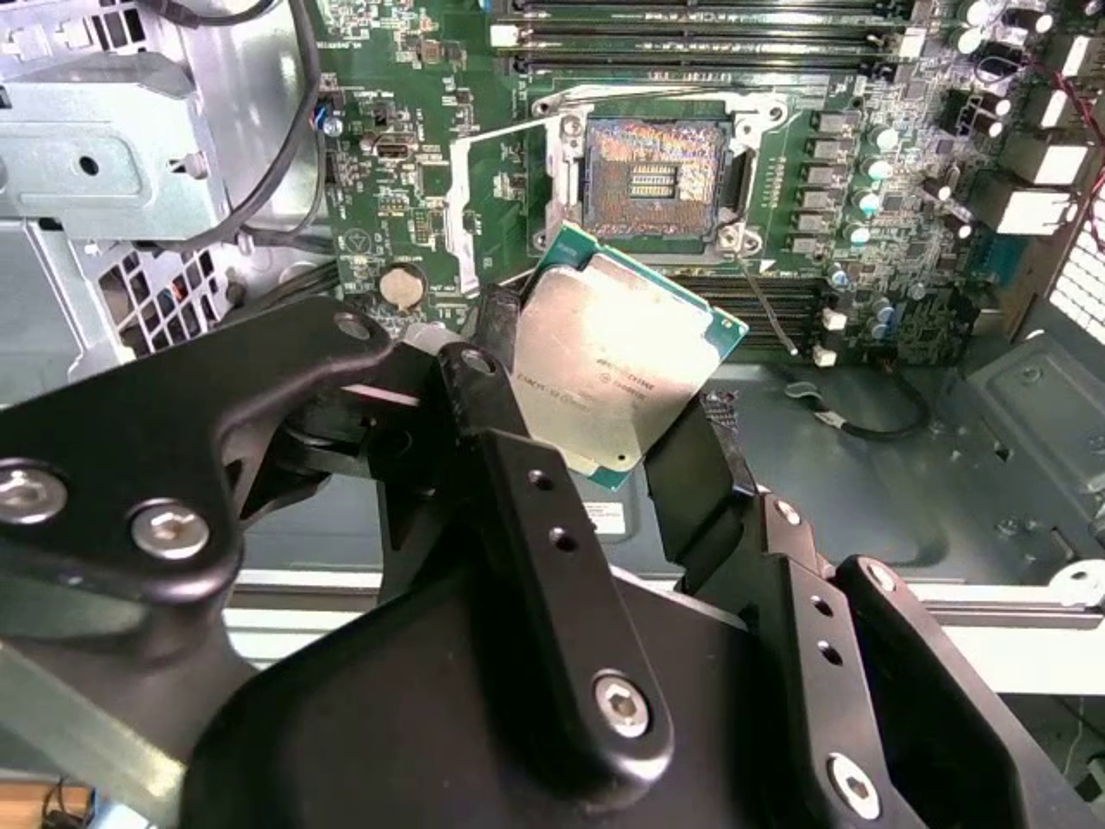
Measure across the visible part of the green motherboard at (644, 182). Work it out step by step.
True size ≈ 29.9 cm
Edge pixels: (328, 182), (1076, 182)
Size in pixels = 1076 − 328 = 748 px
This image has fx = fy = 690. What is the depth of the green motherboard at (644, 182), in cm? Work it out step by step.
Depth = focal length × true size / size in pixels = 690 × 29.9 / 748 = 27.6 cm
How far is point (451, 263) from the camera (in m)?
0.317
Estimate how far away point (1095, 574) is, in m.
0.215
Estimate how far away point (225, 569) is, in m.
0.062
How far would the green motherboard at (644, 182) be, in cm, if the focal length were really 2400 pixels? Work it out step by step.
Depth = focal length × true size / size in pixels = 2400 × 29.9 / 748 = 95.9 cm
